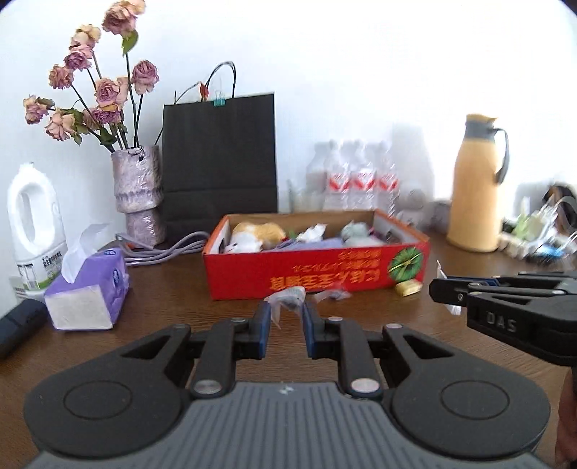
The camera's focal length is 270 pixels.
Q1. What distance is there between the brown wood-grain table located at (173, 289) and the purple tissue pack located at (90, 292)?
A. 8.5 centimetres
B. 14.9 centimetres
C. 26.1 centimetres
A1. B

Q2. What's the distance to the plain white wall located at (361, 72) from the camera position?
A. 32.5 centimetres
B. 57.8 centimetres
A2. B

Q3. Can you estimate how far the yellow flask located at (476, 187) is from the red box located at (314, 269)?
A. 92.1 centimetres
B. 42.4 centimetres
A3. B

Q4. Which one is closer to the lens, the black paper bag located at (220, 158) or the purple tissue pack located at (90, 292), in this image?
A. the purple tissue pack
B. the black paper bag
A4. A

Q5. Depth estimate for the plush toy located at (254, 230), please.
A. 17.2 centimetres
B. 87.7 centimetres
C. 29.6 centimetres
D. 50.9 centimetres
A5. D

